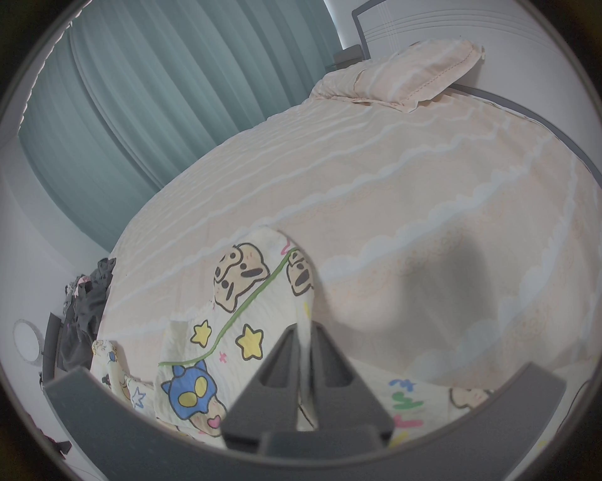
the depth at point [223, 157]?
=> I'd estimate 493 mm.
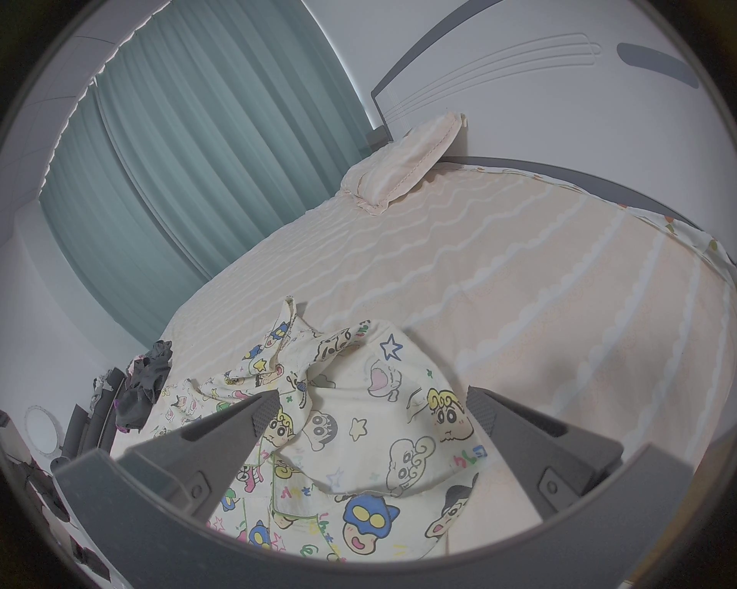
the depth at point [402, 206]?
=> I'd estimate 487 mm.
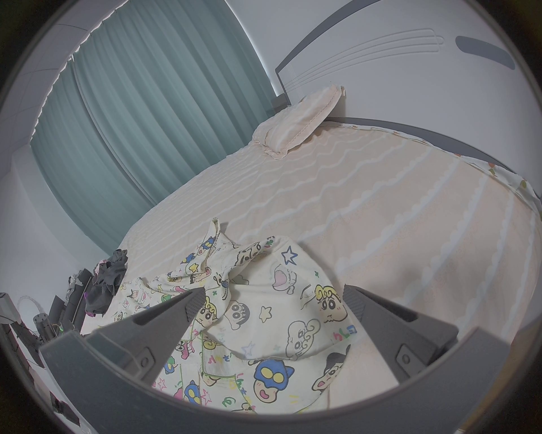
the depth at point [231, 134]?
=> I'd estimate 1293 mm.
